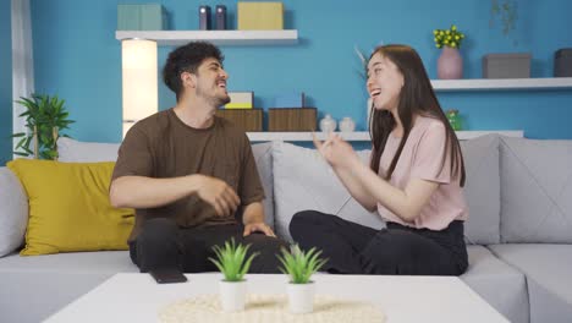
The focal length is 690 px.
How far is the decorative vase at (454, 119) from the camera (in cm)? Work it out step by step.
Edge pixels: (451, 109), (458, 130)
Physical size: about 14.7 cm
Apparent size = sqrt((458 - 451)^2 + (130 - 109)^2) = 22 px
Distance from the camera = focal length * physical size / apparent size = 690 * 14.7 / 22 = 461.0 cm
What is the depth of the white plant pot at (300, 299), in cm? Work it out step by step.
Edge pixels: (300, 283), (300, 313)
Physical size: about 5.5 cm
Apparent size = 313 - 283 = 30 px
Distance from the camera = focal length * physical size / apparent size = 690 * 5.5 / 30 = 126.5 cm
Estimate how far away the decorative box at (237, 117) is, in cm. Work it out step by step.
Edge pixels: (217, 113), (263, 113)
Physical size: about 29.6 cm
Apparent size = 263 - 217 = 46 px
Distance from the camera = focal length * physical size / apparent size = 690 * 29.6 / 46 = 444.0 cm
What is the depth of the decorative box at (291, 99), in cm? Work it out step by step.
Edge pixels: (274, 99), (305, 99)
Physical size: about 19.9 cm
Apparent size = 305 - 274 = 31 px
Distance from the camera = focal length * physical size / apparent size = 690 * 19.9 / 31 = 442.9 cm
